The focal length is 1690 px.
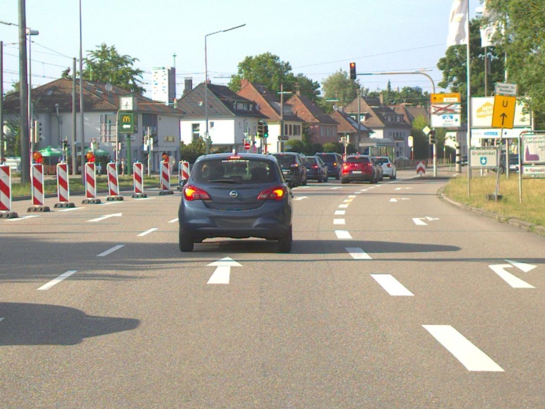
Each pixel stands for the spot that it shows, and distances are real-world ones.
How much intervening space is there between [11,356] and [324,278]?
7.87 meters

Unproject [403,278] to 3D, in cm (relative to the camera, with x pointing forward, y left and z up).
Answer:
(1973, -153, -86)

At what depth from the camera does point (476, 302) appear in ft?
55.8

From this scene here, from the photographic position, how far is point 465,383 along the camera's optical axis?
439 inches

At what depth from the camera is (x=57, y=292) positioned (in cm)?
1771

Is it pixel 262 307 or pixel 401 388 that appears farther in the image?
pixel 262 307

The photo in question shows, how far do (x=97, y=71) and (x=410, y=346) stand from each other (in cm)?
5588

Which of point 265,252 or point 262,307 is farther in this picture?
point 265,252

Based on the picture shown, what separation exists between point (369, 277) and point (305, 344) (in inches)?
270

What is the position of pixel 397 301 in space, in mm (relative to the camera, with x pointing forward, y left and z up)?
(16925, -1248, -968)

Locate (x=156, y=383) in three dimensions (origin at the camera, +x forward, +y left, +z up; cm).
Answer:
(1091, 75, -115)

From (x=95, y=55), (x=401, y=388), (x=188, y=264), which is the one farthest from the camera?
(x=95, y=55)

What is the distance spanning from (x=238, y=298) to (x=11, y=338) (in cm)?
400

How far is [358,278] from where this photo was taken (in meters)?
19.8

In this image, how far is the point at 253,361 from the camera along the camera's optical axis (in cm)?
1212

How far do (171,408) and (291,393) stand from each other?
104cm

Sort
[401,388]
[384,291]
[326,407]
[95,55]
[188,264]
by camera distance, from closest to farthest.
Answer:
[326,407] → [401,388] → [384,291] → [188,264] → [95,55]

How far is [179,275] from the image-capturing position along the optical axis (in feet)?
65.9

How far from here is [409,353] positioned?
12.8 meters

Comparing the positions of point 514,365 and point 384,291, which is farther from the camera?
point 384,291

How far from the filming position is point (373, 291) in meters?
18.2

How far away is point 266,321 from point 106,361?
3024 millimetres

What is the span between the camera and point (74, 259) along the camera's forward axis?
22.7m
